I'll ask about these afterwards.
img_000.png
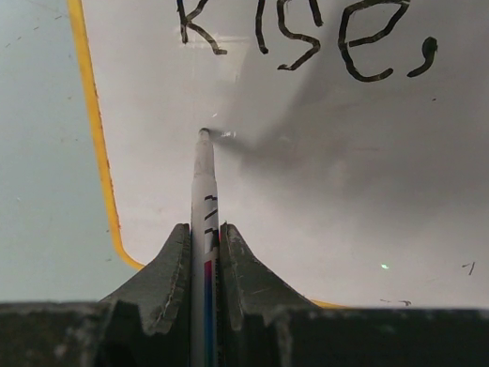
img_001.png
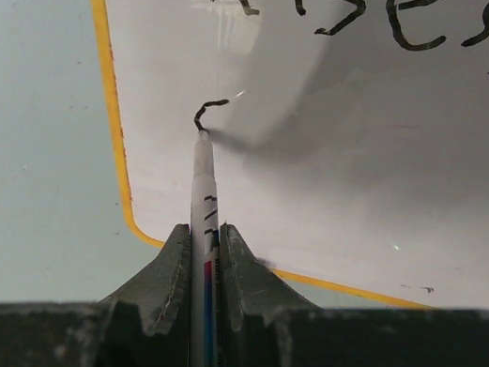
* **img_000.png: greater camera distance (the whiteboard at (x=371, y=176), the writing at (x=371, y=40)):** the whiteboard
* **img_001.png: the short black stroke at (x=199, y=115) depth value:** 17 cm
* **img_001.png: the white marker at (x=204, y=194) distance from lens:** 15 cm
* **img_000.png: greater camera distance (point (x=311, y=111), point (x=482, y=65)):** point (x=311, y=111)
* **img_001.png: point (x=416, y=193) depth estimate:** 18 cm
